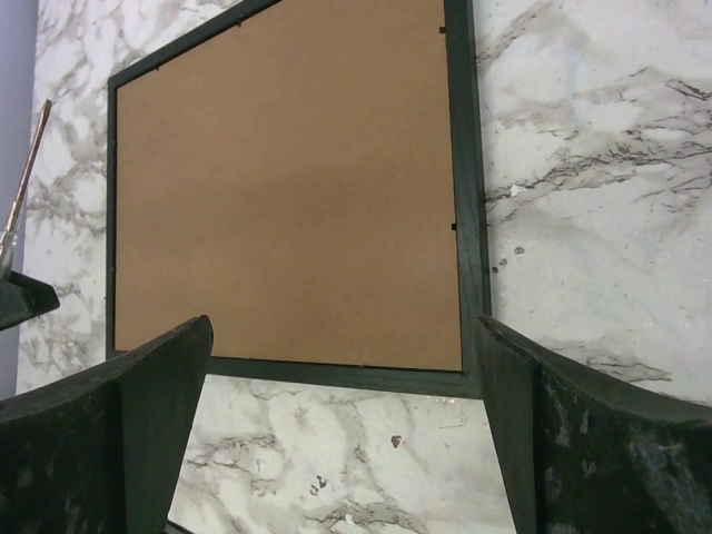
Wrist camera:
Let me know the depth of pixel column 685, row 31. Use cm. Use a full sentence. The estimated depth of pixel column 685, row 31 from the camera is 22.5 cm.
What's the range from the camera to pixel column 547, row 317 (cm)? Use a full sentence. The distance between the lens and pixel column 547, row 317 is 25.5 cm.
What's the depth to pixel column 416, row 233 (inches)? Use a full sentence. From the lens, pixel column 416, row 233 is about 11.5 in away.
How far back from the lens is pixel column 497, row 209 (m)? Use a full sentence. Pixel column 497, row 209 is at a depth of 0.274 m.
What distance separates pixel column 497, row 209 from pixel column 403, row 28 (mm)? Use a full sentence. The estimated distance from pixel column 403, row 28 to pixel column 497, row 209 is 147 mm.
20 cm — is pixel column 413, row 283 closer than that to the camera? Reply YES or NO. NO
